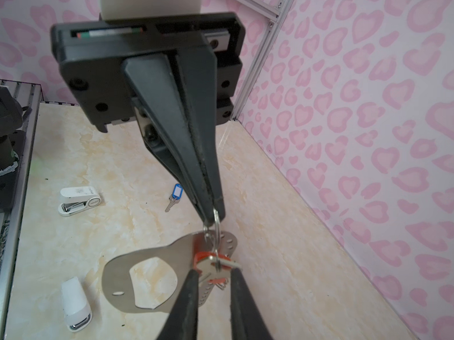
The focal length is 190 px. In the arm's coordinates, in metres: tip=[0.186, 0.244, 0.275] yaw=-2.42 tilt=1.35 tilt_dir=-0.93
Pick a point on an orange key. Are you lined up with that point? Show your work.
Orange key: pixel (210, 267)
Where the gripper would land, going straight down: below the picture
Gap right in the picture ≈ 0.003 m
Gap up in the picture ≈ 0.011 m
Picture right, in the arm's axes = (cos(yaw), sin(yaw)) = (cos(-2.42), sin(-2.42)) = (-0.751, -0.661)
Picture up, in the arm's axes = (-sin(yaw), cos(yaw)) = (0.661, -0.751)
Move = gap right × picture right + gap up × picture up = 0.003 × (-0.751, -0.661) + 0.011 × (0.661, -0.751) = (0.005, -0.010) m
Goal = tip + move = (0.186, 0.244) + (0.005, -0.010) = (0.191, 0.234) m
Distance to move = √(0.005² + (-0.010)²) = 0.011 m
Lined up (within 0.02 m)? 0.011 < 0.02, so yes
